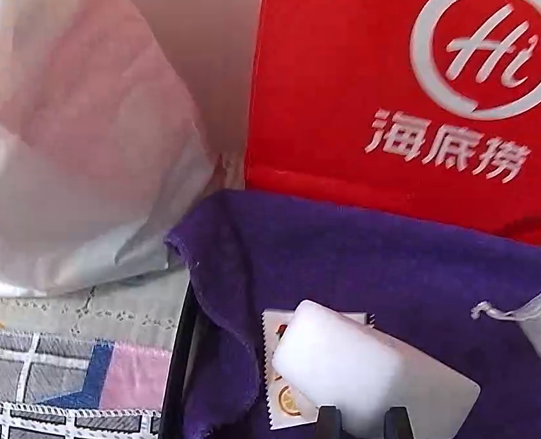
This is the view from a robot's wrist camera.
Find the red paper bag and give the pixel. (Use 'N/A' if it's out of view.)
(450, 50)
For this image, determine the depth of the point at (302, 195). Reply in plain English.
It's about 24.6 centimeters away.
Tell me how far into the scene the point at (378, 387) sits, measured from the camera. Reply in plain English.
10.9 centimeters, roughly.
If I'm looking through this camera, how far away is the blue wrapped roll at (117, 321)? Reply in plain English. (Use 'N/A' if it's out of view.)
N/A
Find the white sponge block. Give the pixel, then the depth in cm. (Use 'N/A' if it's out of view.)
(340, 363), 11.6 centimeters
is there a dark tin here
No.
